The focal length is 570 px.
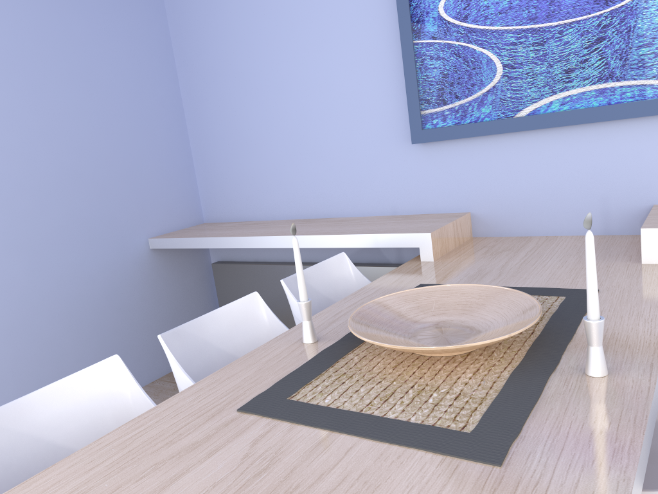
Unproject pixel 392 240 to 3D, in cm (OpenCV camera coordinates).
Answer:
(27, -3, 246)

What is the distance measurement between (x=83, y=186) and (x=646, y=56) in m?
2.69

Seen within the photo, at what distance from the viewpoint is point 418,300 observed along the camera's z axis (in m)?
1.69

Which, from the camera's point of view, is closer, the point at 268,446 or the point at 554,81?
the point at 268,446

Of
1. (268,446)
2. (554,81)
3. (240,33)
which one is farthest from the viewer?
(240,33)

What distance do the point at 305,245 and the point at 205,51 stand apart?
148 cm

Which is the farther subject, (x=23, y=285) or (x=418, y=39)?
(x=23, y=285)

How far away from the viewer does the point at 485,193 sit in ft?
8.73

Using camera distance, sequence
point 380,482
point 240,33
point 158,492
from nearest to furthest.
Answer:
point 380,482 < point 158,492 < point 240,33

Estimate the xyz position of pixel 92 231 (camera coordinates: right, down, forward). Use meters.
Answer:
(-1.28, -0.09, 3.10)

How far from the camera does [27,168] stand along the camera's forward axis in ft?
9.21

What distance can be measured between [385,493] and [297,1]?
8.77 ft

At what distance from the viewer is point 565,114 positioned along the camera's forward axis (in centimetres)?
232

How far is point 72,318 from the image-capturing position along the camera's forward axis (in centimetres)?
300

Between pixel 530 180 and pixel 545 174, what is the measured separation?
7cm

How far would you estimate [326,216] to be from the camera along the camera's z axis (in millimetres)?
3200

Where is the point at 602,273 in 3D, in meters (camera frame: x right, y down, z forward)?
(0.91, 0.09, 1.90)

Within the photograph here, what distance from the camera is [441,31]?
2.53 metres

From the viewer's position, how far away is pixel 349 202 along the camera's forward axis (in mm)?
3091

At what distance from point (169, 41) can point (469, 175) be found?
2.08 meters

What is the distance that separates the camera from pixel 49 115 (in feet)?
9.51

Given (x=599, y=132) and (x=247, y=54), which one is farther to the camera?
(x=247, y=54)

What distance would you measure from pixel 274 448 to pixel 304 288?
1.90ft
